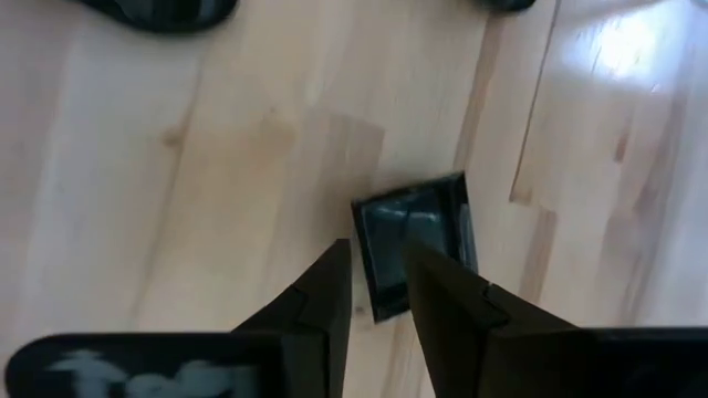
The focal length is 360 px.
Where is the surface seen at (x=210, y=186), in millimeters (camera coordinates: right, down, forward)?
(-62, -4, 157)

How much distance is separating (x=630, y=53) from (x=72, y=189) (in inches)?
12.57

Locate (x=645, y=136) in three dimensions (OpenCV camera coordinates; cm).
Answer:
(20.2, -4.1, 24.7)

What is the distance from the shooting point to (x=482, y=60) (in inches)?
7.75

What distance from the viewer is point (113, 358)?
35mm

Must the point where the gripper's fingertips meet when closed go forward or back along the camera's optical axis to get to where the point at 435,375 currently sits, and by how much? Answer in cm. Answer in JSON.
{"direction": "back", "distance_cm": 2.6}

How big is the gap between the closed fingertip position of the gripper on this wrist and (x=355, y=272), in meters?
0.079

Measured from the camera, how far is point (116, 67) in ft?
0.463

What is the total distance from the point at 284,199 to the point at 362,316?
2.91 inches

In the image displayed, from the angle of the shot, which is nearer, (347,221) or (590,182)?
(347,221)

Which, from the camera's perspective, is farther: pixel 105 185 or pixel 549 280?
pixel 549 280

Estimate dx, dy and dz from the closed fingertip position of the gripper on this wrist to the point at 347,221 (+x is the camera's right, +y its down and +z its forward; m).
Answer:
(-0.013, -0.006, 0.071)

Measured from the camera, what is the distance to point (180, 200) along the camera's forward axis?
0.154 m

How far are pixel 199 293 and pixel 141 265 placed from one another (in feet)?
0.088

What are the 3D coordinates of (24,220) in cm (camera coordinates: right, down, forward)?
(-12.5, 0.9, 13.6)

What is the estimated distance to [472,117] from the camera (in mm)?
198

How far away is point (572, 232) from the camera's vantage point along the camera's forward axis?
0.233m

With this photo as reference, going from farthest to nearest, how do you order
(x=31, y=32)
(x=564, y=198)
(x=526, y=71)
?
1. (x=564, y=198)
2. (x=526, y=71)
3. (x=31, y=32)

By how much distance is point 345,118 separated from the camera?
17.4 cm

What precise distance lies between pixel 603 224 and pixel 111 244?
0.285 metres

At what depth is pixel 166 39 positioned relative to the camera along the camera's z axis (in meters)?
0.146

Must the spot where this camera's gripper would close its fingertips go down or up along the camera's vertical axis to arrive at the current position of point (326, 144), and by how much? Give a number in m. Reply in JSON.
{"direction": "up", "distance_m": 0.043}

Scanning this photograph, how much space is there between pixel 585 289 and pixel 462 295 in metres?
0.224

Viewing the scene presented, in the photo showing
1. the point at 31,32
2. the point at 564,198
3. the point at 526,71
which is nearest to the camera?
the point at 31,32

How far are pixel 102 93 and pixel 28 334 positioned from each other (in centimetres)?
9.9

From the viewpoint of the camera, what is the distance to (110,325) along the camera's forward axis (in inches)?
5.88

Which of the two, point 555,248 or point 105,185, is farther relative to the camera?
point 555,248
